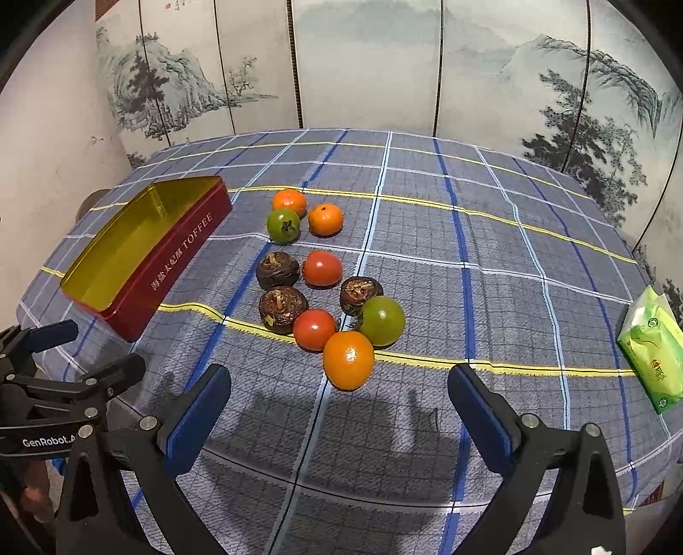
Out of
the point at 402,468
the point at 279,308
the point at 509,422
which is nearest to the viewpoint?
the point at 509,422

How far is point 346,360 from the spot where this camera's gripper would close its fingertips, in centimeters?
3.3

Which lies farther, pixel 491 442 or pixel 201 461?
pixel 201 461

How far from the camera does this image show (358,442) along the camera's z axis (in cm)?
15.2

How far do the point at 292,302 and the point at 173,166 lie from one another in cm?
58.7

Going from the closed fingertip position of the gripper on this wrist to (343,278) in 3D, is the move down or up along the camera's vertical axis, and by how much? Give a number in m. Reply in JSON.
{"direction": "up", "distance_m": 0.047}

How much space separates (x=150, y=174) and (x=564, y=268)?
86.8cm

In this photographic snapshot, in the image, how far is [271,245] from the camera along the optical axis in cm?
27.9

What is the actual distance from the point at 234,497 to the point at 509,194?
518mm

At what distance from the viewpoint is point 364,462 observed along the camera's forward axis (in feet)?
0.466

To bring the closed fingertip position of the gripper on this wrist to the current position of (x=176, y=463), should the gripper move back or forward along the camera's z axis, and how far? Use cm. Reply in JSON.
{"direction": "back", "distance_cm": 7.6}

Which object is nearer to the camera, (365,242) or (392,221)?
(365,242)

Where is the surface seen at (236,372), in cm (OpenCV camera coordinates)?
(-7.9, 6.4, 18.6)

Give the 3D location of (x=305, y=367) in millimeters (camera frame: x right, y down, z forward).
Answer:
(-25, 58, 188)

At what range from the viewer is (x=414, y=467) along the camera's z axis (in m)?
0.136

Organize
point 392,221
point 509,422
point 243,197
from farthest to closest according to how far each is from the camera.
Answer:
point 243,197, point 392,221, point 509,422

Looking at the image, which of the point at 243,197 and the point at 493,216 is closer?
the point at 493,216

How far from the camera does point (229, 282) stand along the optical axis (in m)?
0.237

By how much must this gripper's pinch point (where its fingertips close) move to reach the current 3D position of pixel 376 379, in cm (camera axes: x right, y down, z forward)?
(2.6, 2.8, 5.1)

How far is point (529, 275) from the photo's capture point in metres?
0.235

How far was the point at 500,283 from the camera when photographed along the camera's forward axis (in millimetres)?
230

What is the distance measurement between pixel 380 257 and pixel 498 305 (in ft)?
0.414

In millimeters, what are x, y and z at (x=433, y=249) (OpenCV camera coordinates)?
(100, -43, 265)

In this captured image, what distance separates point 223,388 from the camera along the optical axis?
9.6 cm

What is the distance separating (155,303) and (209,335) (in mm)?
87

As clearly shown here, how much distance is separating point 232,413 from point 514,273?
29.7 centimetres

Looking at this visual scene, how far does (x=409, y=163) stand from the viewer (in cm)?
40.8
